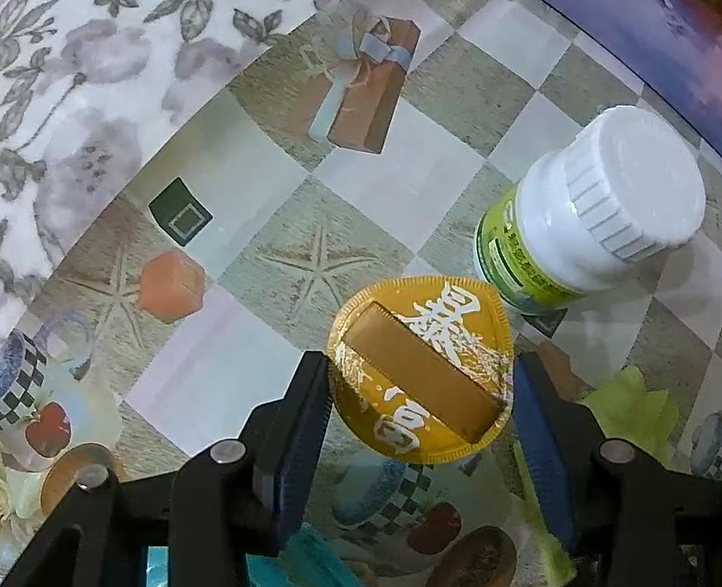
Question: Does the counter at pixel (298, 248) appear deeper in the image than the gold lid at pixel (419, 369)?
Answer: yes

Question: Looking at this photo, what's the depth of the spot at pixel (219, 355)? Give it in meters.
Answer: 0.192m.

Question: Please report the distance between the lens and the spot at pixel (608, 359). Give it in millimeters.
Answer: 216mm or so.

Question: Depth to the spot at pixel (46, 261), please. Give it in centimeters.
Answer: Around 18.7cm.

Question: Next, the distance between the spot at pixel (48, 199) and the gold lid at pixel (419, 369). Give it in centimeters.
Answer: Just about 19.9cm.

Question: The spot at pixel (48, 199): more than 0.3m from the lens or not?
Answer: no

